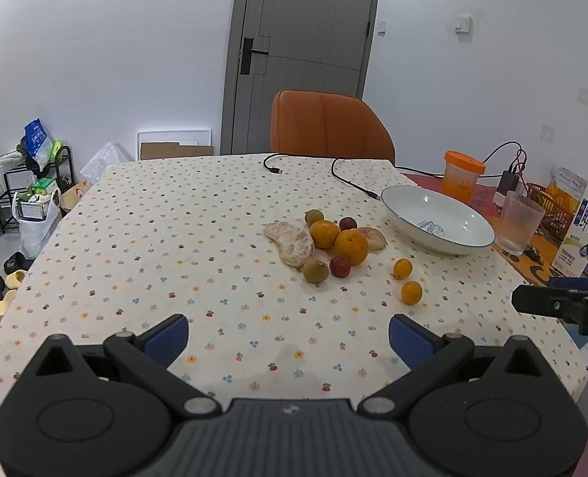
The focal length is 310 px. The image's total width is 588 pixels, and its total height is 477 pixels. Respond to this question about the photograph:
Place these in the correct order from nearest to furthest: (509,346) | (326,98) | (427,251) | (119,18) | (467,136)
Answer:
(509,346) → (427,251) → (326,98) → (467,136) → (119,18)

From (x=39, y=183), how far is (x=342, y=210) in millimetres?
1684

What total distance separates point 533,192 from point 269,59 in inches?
59.47

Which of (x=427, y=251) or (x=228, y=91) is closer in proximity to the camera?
(x=427, y=251)

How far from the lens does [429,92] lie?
1214 millimetres

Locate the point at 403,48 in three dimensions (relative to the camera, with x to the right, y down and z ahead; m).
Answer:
(0.591, -1.025, 1.327)

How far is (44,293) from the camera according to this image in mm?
236

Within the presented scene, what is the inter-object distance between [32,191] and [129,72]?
86.6 cm

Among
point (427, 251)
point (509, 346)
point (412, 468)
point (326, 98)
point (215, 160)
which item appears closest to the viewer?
point (412, 468)

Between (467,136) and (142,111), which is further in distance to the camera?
(142,111)

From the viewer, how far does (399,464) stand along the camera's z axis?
0.133 feet

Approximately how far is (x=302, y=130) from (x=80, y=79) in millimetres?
1483

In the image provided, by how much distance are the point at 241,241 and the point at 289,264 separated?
0.240 feet

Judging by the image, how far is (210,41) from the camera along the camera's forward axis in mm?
1410

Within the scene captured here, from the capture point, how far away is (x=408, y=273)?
342 millimetres

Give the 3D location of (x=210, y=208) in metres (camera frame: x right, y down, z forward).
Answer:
(-0.123, -0.044, 0.437)

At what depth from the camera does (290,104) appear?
2.486ft

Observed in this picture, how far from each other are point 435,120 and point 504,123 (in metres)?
0.401

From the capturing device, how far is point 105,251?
1.031 ft

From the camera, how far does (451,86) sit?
3.509 ft

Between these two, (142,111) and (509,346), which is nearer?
(509,346)

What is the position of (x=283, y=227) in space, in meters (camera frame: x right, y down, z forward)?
(-0.013, -0.014, 0.387)

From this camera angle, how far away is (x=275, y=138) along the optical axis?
71.7 cm
